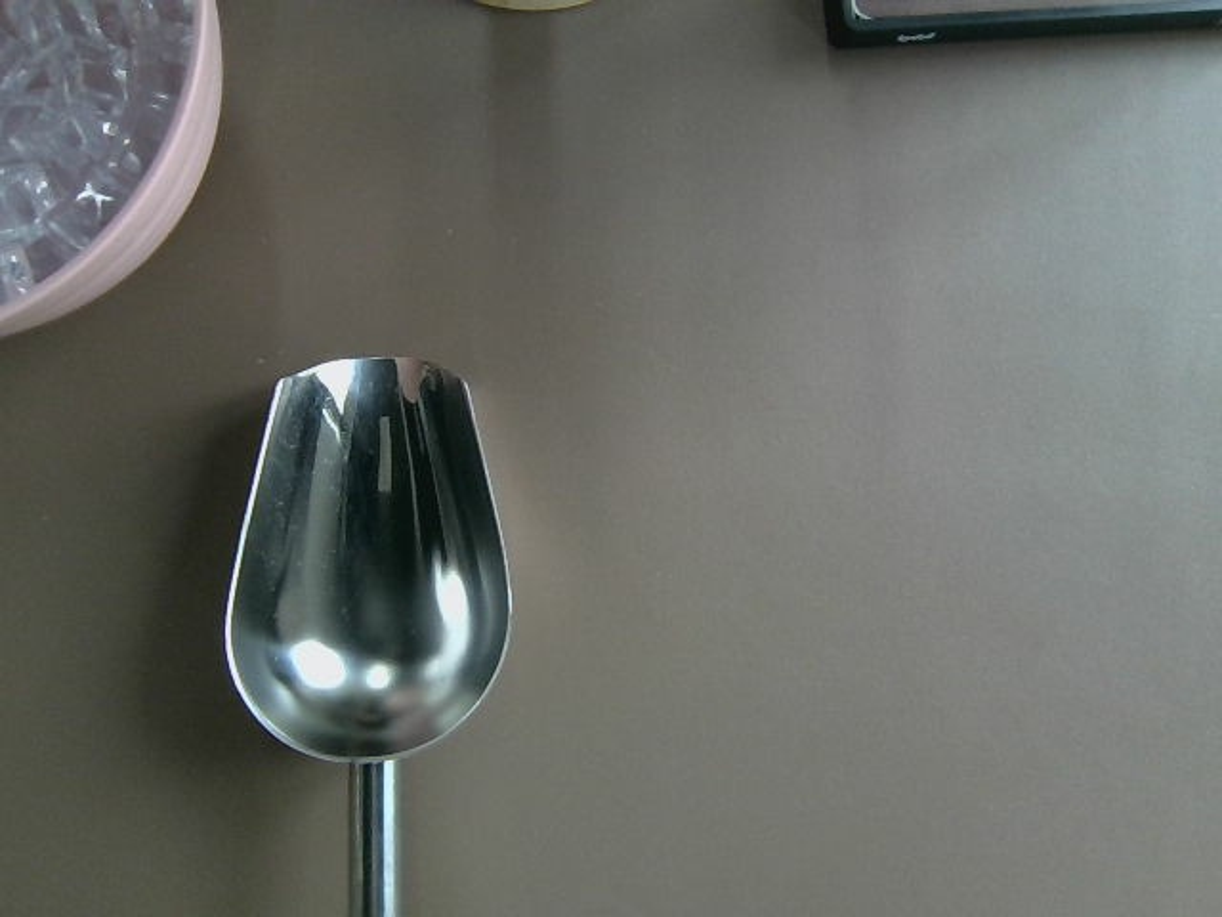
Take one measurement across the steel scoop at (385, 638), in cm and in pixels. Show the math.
Actual span ≈ 9.8 cm
Endpoints: (225, 609), (501, 659)
Span in pixels = √((501 − 225)² + (659 − 609)²) = 280 px
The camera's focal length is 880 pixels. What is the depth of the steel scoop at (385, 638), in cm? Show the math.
Depth = focal length × actual span ÷ span in pixels = 880 × 9.8 ÷ 280 = 30.8 cm
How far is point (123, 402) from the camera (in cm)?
34.3
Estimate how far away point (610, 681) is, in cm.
35.8
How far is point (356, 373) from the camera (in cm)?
34.0
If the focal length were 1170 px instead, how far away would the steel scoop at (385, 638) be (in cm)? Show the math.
Depth = focal length × actual span ÷ span in pixels = 1170 × 9.8 ÷ 280 = 41.0 cm
